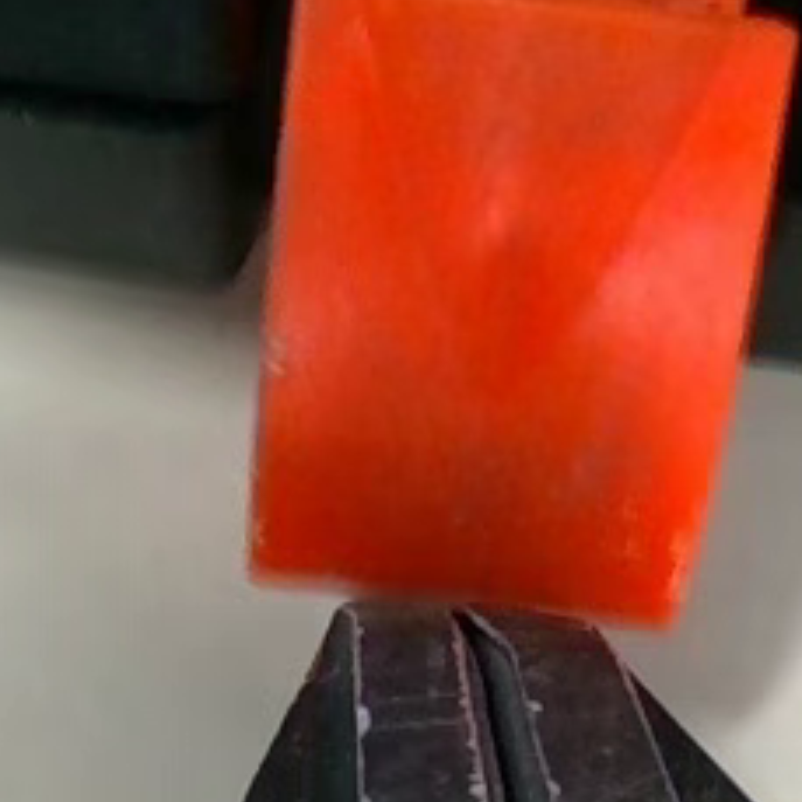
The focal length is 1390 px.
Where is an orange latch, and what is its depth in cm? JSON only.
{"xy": [530, 145], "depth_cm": 7.9}
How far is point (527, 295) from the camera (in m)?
0.083
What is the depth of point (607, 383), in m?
0.085
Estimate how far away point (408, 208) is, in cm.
8.1
